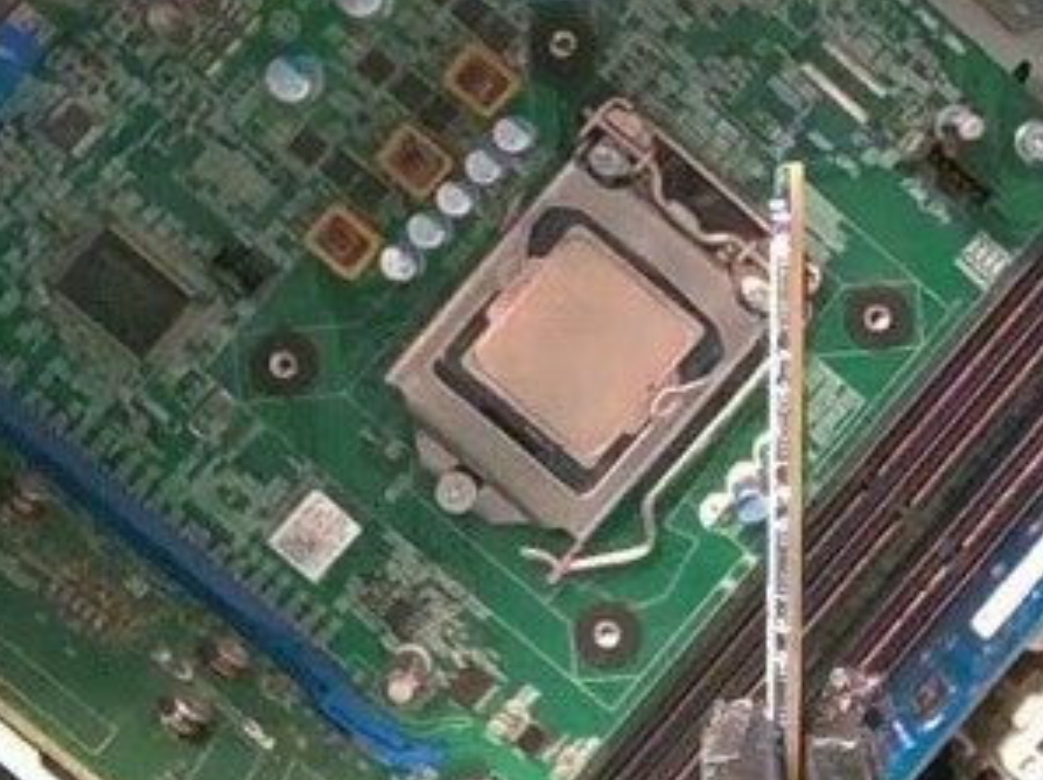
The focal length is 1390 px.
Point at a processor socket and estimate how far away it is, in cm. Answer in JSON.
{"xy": [572, 369], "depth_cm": 24.4}
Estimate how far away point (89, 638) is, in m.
0.198
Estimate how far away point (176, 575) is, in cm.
23.3
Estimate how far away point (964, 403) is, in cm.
24.9
